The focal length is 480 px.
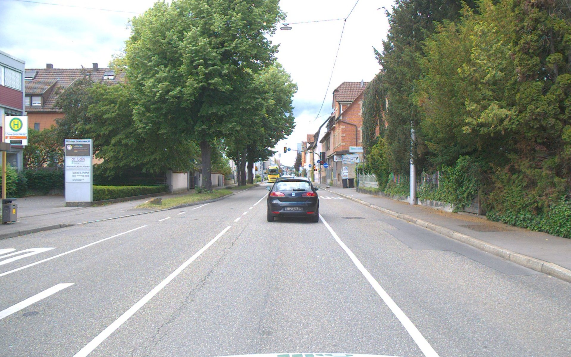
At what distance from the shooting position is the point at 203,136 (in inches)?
1286

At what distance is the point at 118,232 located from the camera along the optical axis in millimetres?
14650

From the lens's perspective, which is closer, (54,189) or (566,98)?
(566,98)

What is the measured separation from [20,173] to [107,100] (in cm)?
1018

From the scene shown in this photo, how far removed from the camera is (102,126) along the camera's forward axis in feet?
121

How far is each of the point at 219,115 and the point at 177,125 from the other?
134 inches

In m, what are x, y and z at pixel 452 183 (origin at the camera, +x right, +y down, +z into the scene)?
(5.96, 0.28, 17.66)

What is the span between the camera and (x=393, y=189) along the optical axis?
94.7 ft

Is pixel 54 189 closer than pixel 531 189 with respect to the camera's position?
No

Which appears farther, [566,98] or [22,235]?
[22,235]

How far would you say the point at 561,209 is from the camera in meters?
10.8

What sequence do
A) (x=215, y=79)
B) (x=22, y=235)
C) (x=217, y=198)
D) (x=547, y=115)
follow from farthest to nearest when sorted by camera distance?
(x=217, y=198)
(x=215, y=79)
(x=22, y=235)
(x=547, y=115)

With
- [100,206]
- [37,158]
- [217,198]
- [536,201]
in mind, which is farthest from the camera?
[37,158]

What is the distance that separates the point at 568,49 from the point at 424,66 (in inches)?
145

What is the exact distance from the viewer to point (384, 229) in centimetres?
1401

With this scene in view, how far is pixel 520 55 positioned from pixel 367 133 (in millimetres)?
34281

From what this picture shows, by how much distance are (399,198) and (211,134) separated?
43.5 feet

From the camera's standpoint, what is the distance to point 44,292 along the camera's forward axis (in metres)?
6.84

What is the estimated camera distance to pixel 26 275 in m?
8.30

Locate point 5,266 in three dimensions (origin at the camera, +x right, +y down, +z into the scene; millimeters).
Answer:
(-5484, 1667, 9257)

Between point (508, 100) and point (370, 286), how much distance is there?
7.02 m

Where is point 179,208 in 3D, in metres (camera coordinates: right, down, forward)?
(-5.78, 1.62, 25.11)

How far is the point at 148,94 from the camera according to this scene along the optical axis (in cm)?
3004
